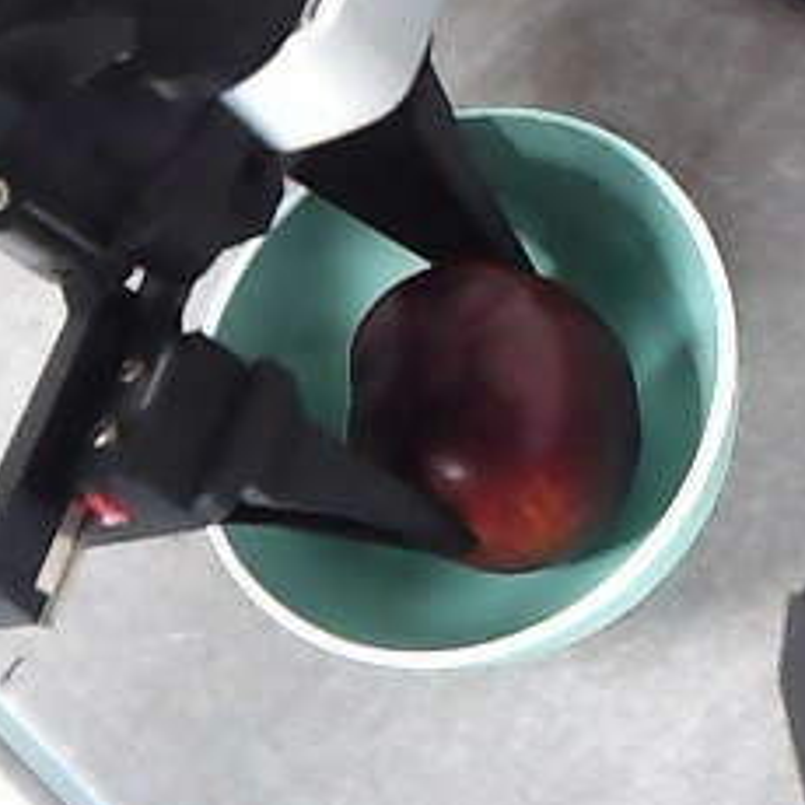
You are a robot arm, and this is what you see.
<question>If one arm comes in from the left edge of the photo and another from the right, which arm is nearer to the green bowl at column 610, row 225, left or right?</question>
<answer>Right.</answer>
<question>Would nudging the camera leftward bring the green bowl at column 610, row 225 closer to the middle of the view?</question>
<answer>No.</answer>
